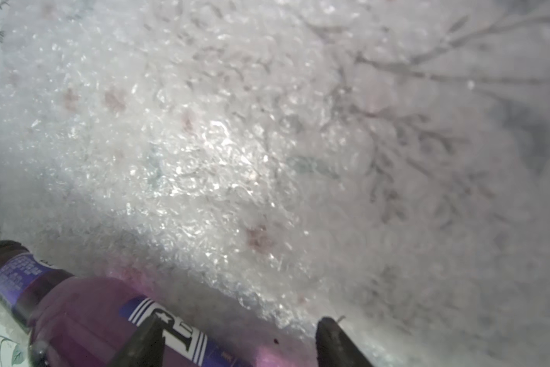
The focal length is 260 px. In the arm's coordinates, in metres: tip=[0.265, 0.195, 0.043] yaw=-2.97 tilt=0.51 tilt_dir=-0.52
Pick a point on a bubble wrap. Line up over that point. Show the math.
Bubble wrap: pixel (223, 164)
Where the gripper would land: (267, 290)
Error right in the image ≈ -0.022 m
Error up in the image ≈ 0.056 m
Image right, in the arm's axes = (cos(yaw), sin(yaw)) = (cos(-2.97), sin(-2.97)) = (-0.985, -0.171)
Image up, in the arm's axes = (-sin(yaw), cos(yaw)) = (0.171, -0.985)
Move = error right × image right + error up × image up = -0.022 × (-0.985, -0.171) + 0.056 × (0.171, -0.985) = (0.031, -0.051) m
New position = tip + move = (0.265, 0.195) + (0.031, -0.051) = (0.296, 0.144) m
Length of the move = √(0.031² + (-0.051)²) = 0.060 m
Lined up to begin with (within 0.02 m)? 0.060 ≥ 0.02, so no
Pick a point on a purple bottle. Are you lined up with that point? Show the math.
Purple bottle: pixel (81, 315)
Where the gripper would land: (267, 290)
Error right in the image ≈ -0.077 m
Error up in the image ≈ -0.009 m
Image right, in the arm's axes = (cos(yaw), sin(yaw)) = (cos(-2.97), sin(-2.97)) = (-0.985, -0.171)
Image up, in the arm's axes = (-sin(yaw), cos(yaw)) = (0.171, -0.985)
Move = error right × image right + error up × image up = -0.077 × (-0.985, -0.171) + (-0.009) × (0.171, -0.985) = (0.074, 0.022) m
New position = tip + move = (0.265, 0.195) + (0.074, 0.022) = (0.339, 0.217) m
Length of the move = √(0.074² + 0.022²) = 0.077 m
Lined up (within 0.02 m)? 0.077 ≥ 0.02, so no
